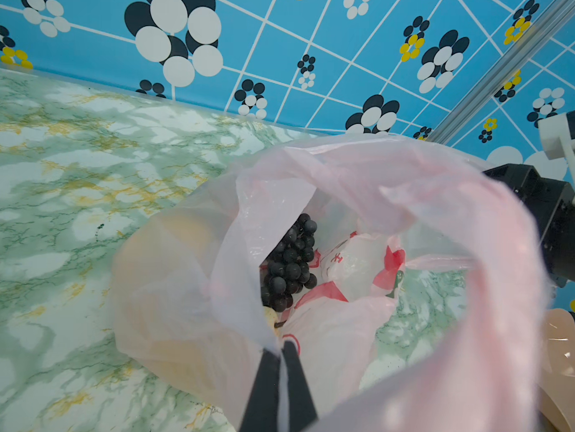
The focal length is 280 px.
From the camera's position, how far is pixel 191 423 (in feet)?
0.87

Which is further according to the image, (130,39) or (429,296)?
(429,296)

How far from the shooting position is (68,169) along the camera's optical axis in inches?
13.34

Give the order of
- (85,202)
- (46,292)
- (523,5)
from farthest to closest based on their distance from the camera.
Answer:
1. (523,5)
2. (85,202)
3. (46,292)

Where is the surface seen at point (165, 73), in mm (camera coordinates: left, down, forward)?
(224, -245, 491)

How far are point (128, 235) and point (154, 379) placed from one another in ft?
0.50

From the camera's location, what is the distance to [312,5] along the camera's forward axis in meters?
0.48

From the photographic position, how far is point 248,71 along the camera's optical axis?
53.9cm

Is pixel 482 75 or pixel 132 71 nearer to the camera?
pixel 132 71

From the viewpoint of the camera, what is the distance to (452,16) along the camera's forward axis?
22.71 inches

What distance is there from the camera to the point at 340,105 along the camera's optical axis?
67.6 centimetres

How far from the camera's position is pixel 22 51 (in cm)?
39.7

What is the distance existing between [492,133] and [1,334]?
3.187ft

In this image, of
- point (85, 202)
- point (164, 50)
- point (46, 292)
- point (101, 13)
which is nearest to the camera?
point (46, 292)

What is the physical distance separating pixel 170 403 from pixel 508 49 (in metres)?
0.94

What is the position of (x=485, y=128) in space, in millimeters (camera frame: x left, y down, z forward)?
(-519, -219, 758)

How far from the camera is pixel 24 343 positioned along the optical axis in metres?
0.24

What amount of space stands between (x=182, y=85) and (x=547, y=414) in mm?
763

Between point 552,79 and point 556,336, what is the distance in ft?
1.65

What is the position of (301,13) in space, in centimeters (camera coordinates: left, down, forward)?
(-2.4, -33.9, 48.4)

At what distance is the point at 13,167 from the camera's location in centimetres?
30.9

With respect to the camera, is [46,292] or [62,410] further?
[46,292]

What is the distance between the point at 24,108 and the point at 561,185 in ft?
1.93
